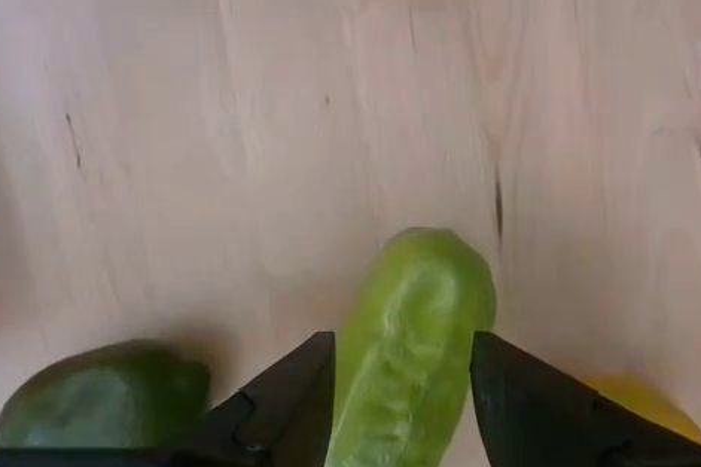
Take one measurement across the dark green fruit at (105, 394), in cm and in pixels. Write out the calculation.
True size ≈ 6.2 cm
Edges: (14, 394), (209, 394)
Size in the image = 209 - 14 = 195 px
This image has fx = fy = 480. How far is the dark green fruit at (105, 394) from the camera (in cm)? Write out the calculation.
Distance from the camera = focal length × true size / size in the image = 480 × 6.2 / 195 = 15.3 cm
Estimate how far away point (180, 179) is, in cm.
19.3
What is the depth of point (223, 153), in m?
0.193
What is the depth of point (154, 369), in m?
0.162
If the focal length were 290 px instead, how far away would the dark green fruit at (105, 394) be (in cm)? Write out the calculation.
Distance from the camera = focal length × true size / size in the image = 290 × 6.2 / 195 = 9.2 cm
